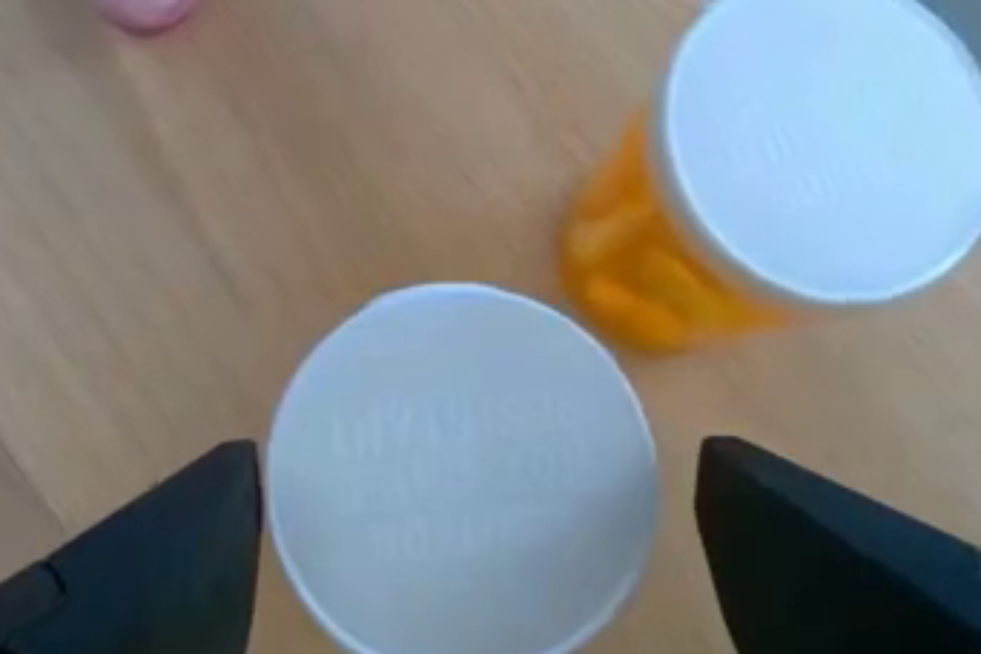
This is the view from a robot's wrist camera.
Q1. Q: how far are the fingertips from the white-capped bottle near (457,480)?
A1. 10mm

